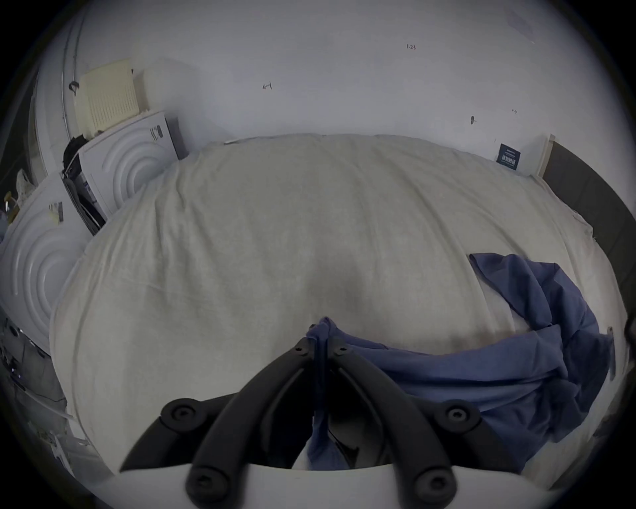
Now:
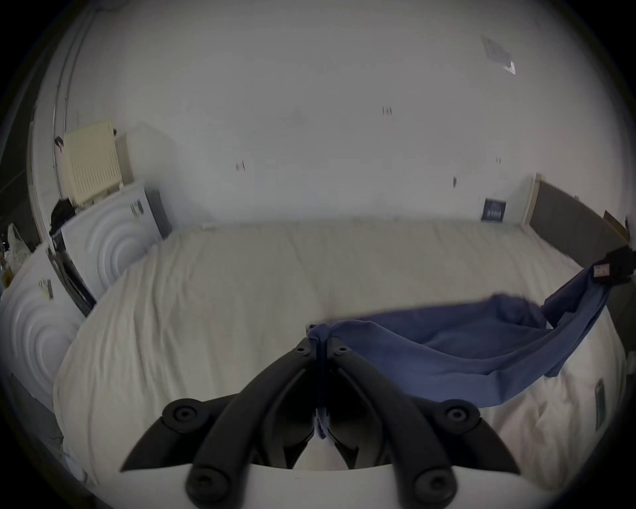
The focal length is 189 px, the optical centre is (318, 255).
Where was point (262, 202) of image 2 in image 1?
[287, 119]
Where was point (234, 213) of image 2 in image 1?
[257, 130]
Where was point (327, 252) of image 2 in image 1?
[355, 147]
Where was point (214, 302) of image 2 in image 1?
[246, 173]
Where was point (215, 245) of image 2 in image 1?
[241, 148]
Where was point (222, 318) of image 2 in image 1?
[256, 179]
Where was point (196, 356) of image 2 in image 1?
[226, 205]
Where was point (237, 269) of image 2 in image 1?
[268, 155]
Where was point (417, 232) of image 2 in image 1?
[436, 149]
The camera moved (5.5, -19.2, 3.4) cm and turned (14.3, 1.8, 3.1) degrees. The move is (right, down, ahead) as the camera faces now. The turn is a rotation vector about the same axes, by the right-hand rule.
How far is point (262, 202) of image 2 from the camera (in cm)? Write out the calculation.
In image 1: (287, 119)
Lens distortion: too large to triangulate
Depth ≈ 84.6 cm
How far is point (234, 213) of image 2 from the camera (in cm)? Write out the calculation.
In image 1: (257, 130)
Lens distortion: too large to triangulate
Depth ≈ 89.2 cm
